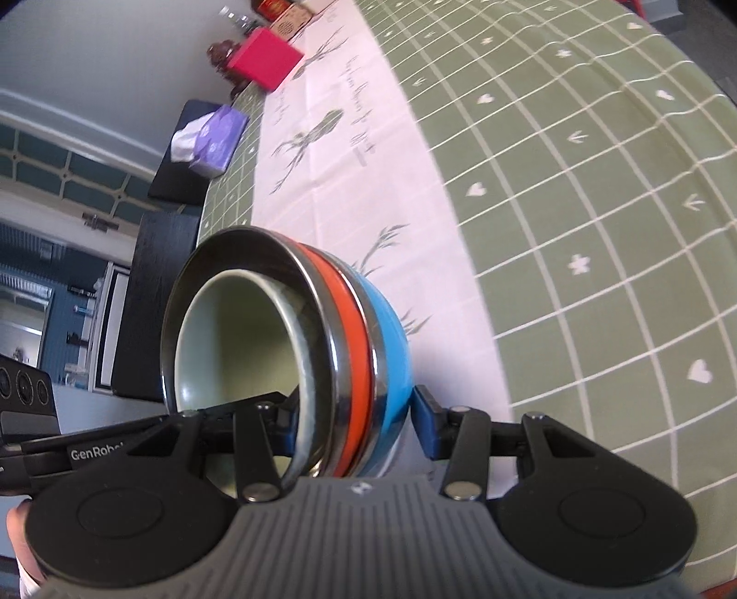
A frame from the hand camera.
Query: The surface at [547, 258] is how far from the camera?
Result: Somewhere near 20.6 cm.
Query: does the green checked cloth near [575, 207] sit further than 50 cm away from the lens
(yes/no)
Result: no
Query: distance the purple tissue pack near [213, 138] and the red box near [265, 57]
Result: I'd say 21.2 cm.
Query: For my depth test, please say which of the purple tissue pack near [213, 138] and the surface at [205, 256] is the farther object.
Result: The purple tissue pack near [213, 138] is deeper.
Query: The red box near [265, 57] or the surface at [447, 182], which one's closer?
Result: The surface at [447, 182] is nearer.
Query: which one is more distant the surface at [178, 316] or the surface at [453, 404]
Result: The surface at [453, 404] is farther.
Query: When you look at this photo, can you tell me which of the two, the surface at [128, 120] or the surface at [310, 112], is positioned farther away from the camera that took it?
Result: The surface at [128, 120] sits farther back.
